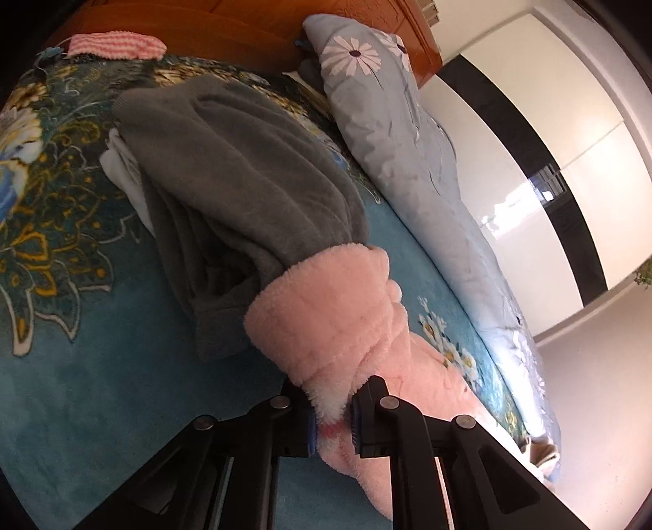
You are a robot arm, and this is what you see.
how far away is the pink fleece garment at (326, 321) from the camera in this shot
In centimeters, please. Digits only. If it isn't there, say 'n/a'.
8.7

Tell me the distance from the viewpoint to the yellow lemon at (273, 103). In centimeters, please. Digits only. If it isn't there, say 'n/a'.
n/a

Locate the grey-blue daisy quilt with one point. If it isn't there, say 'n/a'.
(407, 155)

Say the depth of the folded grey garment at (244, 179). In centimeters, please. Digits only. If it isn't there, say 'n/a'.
11.9

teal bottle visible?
no

